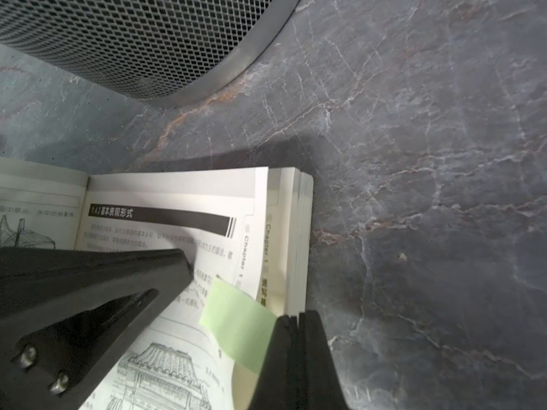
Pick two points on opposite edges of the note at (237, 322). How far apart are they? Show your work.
Physical size ≈ 2.6 cm
Opposite edges: (222, 350), (252, 298)
Size in pixels = sqrt((252 - 222)^2 + (350 - 298)^2) = 60 px
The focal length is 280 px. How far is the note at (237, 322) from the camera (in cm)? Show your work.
Depth = focal length * physical size / size in pixels = 280 * 2.6 / 60 = 12.1 cm
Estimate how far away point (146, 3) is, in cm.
12.7
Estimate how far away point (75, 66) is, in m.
0.158
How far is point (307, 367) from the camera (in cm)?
6.9
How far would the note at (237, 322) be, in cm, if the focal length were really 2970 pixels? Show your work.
Depth = focal length * physical size / size in pixels = 2970 * 2.6 / 60 = 128.7 cm
